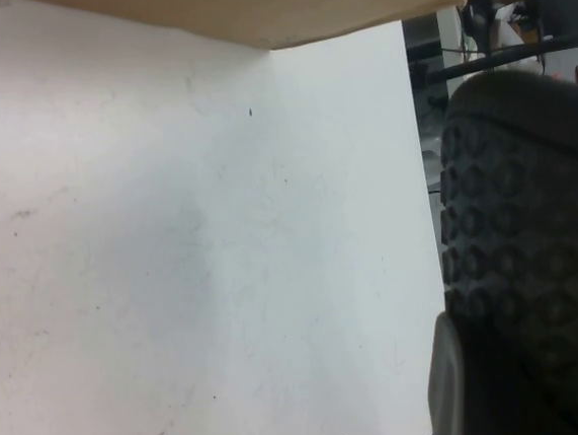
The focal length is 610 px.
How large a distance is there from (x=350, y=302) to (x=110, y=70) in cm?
27.2

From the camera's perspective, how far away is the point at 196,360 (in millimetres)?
286

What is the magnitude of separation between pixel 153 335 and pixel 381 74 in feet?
1.420

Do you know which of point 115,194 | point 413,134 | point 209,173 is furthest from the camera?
point 413,134

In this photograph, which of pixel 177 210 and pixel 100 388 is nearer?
pixel 100 388

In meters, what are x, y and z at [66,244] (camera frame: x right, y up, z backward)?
(-0.082, -0.010, -0.226)

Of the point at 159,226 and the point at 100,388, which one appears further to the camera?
the point at 159,226

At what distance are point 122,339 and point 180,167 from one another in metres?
0.089

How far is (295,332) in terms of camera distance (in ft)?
1.244

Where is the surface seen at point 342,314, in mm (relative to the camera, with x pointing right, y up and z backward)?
(40, -72, -451)

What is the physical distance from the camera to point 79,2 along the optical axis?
0.795ft

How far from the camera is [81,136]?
24.0cm

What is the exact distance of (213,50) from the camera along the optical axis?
33.6 centimetres

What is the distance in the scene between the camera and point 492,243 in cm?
11.2

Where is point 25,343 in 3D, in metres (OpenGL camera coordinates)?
(-0.087, -0.042, -0.205)

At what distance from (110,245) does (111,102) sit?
0.060m

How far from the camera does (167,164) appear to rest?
287 mm

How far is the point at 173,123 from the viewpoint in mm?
295

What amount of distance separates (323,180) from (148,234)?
0.205 meters

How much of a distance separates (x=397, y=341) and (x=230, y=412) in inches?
11.18

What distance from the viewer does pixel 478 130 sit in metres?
0.116

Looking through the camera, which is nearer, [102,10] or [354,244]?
[102,10]

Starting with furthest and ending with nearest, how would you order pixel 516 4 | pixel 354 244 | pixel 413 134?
pixel 516 4 > pixel 413 134 > pixel 354 244
